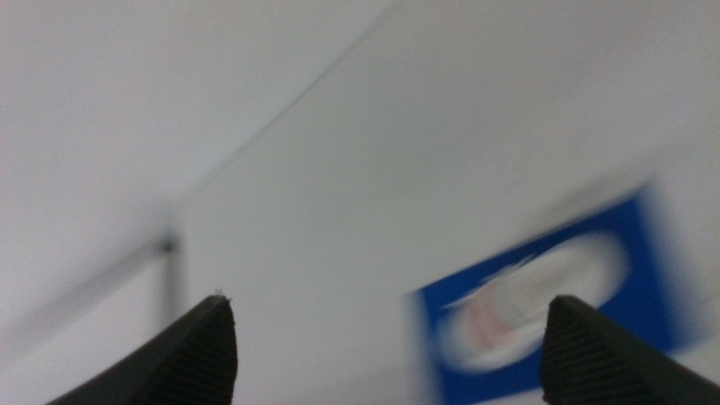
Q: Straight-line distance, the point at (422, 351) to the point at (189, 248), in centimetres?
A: Close to 37.6 centimetres.
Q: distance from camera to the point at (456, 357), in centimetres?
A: The depth is 40.4 centimetres.
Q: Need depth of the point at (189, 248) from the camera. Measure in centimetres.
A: I'd estimate 67.1 centimetres.
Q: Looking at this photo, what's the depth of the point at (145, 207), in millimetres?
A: Around 766 millimetres.
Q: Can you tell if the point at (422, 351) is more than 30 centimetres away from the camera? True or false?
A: True.
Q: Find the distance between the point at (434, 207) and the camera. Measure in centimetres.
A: 45.3 centimetres from the camera.
